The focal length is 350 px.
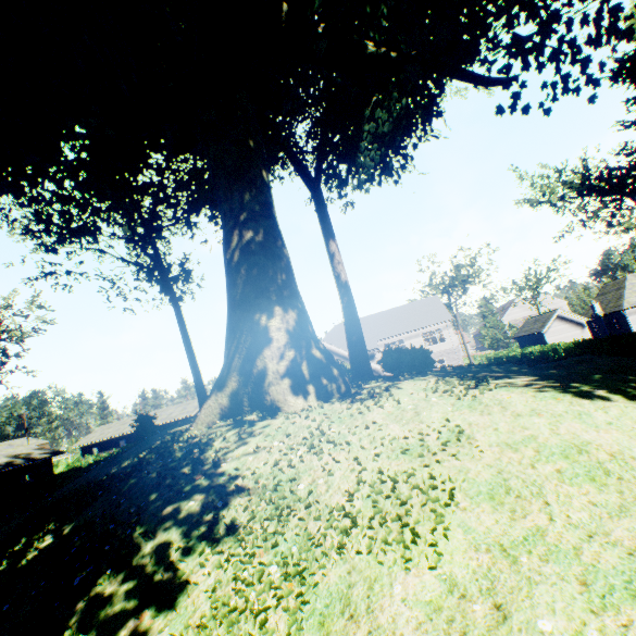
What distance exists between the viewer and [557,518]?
3.69 metres

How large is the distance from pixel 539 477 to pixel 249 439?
5375 millimetres

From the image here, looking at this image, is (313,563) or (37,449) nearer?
(313,563)

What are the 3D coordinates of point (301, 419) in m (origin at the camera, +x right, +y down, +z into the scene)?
(-0.39, 2.34, 7.97)

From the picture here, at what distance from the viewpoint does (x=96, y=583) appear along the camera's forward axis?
16.4ft

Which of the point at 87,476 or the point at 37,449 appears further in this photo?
the point at 37,449

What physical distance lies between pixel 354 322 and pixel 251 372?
617cm

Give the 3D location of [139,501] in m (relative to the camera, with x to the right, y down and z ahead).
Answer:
(-3.62, 3.72, 6.88)

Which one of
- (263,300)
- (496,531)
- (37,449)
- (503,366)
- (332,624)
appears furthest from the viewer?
(37,449)

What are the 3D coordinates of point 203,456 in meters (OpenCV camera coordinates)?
(-2.49, 3.00, 7.44)

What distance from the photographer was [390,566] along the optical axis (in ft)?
11.6

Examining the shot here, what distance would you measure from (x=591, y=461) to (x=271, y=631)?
4.31m

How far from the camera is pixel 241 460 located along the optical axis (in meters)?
6.78

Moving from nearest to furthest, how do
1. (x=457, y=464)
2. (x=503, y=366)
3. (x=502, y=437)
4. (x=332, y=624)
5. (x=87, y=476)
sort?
(x=332, y=624)
(x=457, y=464)
(x=502, y=437)
(x=503, y=366)
(x=87, y=476)

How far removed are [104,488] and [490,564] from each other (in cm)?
895

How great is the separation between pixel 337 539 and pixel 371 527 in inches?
16.5

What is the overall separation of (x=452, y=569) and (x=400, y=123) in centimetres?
1487

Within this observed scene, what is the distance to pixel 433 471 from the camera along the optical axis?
4938 mm

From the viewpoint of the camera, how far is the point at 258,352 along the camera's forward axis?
29.8ft

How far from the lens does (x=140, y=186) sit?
19133 millimetres

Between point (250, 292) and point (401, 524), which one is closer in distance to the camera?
point (401, 524)

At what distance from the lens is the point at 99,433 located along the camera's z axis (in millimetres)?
54716

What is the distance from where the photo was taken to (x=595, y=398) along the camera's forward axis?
6401 millimetres
